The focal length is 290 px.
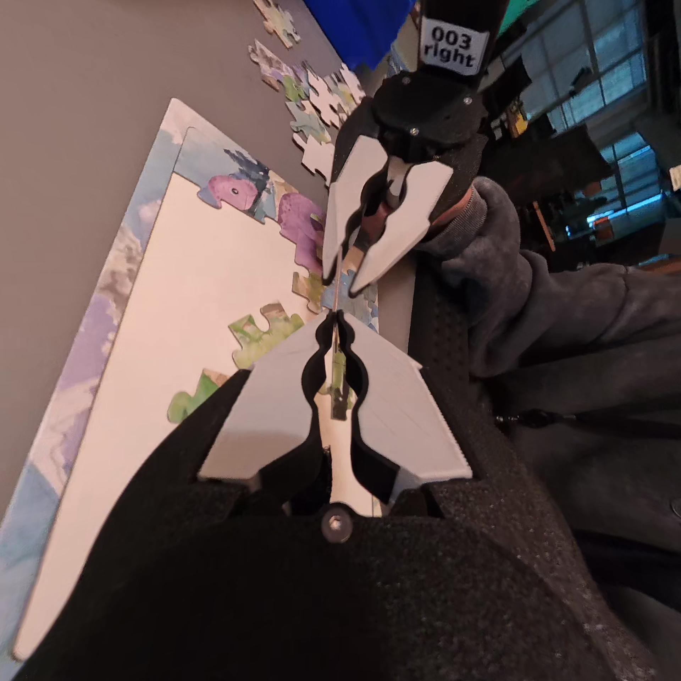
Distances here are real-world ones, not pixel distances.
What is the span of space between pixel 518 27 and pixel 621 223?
3.985 meters

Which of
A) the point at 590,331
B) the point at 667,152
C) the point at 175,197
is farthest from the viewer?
the point at 667,152

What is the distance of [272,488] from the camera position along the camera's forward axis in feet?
0.213

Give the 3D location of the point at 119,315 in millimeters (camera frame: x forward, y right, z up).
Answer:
(139, -107, 12)

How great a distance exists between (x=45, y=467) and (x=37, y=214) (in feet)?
0.355

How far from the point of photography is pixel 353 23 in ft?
1.207

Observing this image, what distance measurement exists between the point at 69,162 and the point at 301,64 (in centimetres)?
30.0

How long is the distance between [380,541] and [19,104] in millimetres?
228

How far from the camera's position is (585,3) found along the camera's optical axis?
4.226m

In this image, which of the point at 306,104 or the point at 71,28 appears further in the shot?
the point at 306,104

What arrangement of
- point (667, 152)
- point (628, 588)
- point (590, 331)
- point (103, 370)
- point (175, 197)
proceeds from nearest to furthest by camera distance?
point (103, 370), point (175, 197), point (628, 588), point (590, 331), point (667, 152)

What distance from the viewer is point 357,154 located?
0.184 meters

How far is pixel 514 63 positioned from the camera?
11.604 feet

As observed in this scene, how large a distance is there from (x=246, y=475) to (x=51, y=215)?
0.156 meters

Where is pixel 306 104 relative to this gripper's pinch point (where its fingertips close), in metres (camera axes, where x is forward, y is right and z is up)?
(0.154, -0.036, 0.239)

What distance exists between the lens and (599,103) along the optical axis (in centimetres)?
488.9

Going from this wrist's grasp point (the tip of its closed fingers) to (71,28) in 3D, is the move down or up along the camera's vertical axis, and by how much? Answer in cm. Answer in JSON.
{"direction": "up", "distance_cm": 15.7}

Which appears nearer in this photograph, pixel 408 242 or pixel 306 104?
pixel 408 242

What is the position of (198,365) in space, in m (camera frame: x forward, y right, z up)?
(0.159, -0.079, -0.014)

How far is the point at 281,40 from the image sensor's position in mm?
304

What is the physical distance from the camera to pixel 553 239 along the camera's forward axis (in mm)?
3671

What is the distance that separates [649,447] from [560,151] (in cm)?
132.0

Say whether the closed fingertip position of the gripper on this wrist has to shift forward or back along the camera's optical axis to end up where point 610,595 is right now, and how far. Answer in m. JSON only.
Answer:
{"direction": "forward", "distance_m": 0.114}

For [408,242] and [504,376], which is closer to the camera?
[408,242]

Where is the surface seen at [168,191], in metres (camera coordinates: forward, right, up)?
(0.173, -0.104, 0.090)

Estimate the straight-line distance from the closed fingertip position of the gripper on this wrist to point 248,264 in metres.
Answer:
0.090

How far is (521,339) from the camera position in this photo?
438 mm
